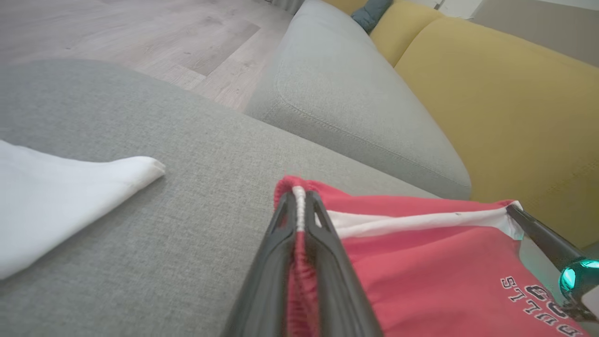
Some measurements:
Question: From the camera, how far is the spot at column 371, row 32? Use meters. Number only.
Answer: 1.882

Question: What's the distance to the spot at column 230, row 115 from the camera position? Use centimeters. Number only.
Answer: 25.5

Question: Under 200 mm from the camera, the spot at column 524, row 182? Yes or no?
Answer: No.

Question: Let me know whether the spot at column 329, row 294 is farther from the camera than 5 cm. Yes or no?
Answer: Yes.

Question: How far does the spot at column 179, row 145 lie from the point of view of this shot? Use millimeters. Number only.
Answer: 187

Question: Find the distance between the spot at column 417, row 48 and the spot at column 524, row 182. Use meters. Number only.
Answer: 0.938

